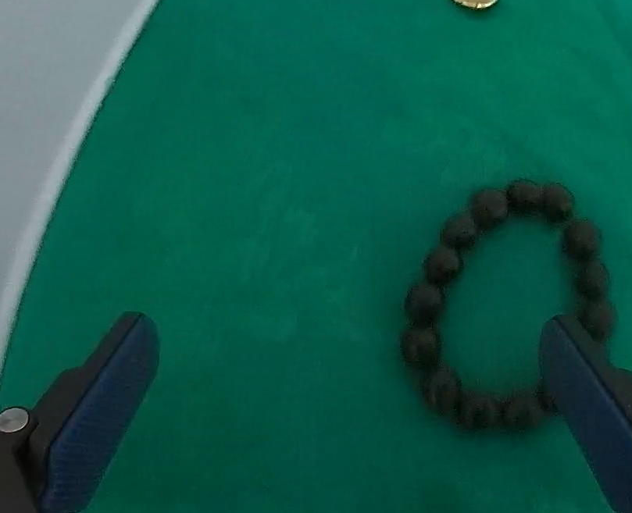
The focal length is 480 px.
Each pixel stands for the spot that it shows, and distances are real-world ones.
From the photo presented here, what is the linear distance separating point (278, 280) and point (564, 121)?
0.370ft

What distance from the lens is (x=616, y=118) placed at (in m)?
0.148

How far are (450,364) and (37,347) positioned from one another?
0.126 m

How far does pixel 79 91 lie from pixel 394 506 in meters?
0.177

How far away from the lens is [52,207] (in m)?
0.155

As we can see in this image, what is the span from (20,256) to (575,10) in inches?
9.61

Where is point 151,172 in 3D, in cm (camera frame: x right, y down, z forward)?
(-5.6, -2.7, 15.6)

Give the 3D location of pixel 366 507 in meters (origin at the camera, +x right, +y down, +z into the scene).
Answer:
(0.012, 0.066, 0.114)

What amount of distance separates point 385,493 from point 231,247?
0.083 m

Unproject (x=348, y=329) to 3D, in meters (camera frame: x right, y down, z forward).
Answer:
(0.009, 0.020, 0.132)

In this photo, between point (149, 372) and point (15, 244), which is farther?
point (15, 244)

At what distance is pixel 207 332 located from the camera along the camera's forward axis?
13.4cm

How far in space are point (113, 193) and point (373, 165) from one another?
0.088 meters

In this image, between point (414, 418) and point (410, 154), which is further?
point (410, 154)

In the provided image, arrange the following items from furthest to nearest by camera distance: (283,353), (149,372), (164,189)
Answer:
(164,189) → (283,353) → (149,372)

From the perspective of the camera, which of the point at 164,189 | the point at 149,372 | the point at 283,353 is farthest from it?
the point at 164,189

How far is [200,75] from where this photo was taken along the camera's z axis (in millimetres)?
170

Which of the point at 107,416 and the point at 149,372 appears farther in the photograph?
the point at 149,372

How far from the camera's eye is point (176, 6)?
187 mm

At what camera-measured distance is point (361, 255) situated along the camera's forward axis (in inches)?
5.49

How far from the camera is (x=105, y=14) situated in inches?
6.47

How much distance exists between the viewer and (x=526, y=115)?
0.499ft

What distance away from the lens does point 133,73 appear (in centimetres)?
17.4
